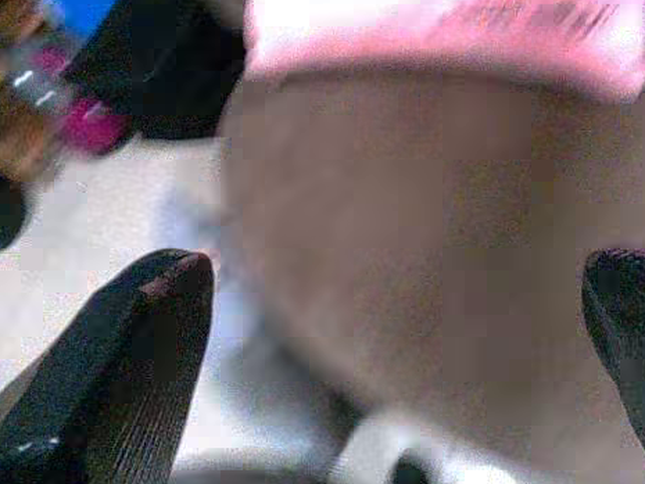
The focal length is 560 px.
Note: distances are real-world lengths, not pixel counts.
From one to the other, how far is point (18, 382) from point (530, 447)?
40.4cm

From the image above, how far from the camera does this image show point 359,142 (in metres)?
0.534

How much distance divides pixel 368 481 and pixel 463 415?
0.459 m

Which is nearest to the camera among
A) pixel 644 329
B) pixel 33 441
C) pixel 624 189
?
pixel 33 441

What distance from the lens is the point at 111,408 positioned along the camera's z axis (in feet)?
0.218

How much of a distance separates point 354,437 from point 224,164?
18.24 inches

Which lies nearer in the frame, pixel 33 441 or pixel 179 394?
pixel 33 441

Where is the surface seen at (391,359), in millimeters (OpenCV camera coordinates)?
(58, 98, 471)

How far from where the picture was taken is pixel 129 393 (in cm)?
7.1

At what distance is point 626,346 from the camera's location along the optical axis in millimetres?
88

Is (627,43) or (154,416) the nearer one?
(154,416)

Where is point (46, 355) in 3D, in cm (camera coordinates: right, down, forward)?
(-3.3, 1.4, 7.0)

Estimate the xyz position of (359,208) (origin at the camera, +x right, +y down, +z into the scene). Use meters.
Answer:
(0.034, -0.031, 0.512)

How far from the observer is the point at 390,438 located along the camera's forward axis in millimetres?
841

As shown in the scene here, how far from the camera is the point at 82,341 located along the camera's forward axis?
0.070 metres

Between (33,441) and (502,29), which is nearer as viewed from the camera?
(33,441)

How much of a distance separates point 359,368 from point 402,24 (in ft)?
1.022

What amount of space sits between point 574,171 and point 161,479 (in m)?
0.413

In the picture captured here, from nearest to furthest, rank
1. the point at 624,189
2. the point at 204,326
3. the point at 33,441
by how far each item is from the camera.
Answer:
the point at 33,441, the point at 204,326, the point at 624,189

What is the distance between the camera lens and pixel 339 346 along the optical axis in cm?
51.4

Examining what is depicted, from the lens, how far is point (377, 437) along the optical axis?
2.802 feet

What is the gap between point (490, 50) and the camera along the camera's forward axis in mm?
472

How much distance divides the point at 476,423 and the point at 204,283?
37.4cm
